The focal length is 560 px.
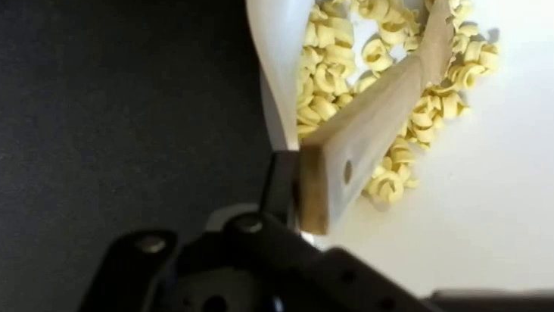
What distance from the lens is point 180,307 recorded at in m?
0.117

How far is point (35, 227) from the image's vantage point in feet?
1.059

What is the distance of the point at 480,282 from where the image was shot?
1.178 ft

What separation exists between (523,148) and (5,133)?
0.318 metres

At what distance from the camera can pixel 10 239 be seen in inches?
12.57

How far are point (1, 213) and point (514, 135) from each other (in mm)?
320

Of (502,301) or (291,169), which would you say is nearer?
(502,301)

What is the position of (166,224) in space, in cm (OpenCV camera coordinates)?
(-6.7, 4.2, 36.1)

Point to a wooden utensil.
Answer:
[370,128]

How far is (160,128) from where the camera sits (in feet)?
1.095

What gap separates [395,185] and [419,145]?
0.044 meters

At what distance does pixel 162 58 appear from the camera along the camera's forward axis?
0.318 metres

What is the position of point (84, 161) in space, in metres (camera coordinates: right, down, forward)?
(-0.103, 0.002, 0.321)

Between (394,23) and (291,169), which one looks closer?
(291,169)

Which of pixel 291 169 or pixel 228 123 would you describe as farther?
pixel 228 123

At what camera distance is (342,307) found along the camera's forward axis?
8.6cm

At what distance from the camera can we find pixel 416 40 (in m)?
0.368

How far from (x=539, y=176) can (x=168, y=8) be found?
0.869ft
